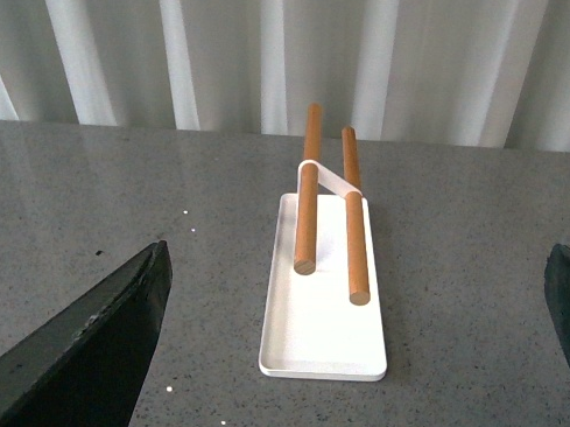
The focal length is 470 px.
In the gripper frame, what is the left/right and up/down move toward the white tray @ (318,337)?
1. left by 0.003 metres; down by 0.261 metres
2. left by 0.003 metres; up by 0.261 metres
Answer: 1
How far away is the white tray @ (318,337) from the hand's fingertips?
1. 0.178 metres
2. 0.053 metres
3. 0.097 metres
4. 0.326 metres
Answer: 4
